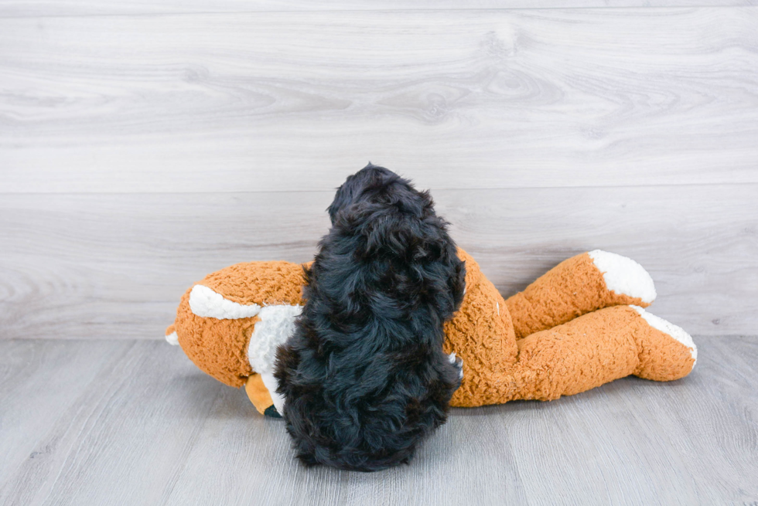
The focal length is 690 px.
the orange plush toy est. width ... 16 centimetres.
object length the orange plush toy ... 54 centimetres.
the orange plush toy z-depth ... 70 centimetres.
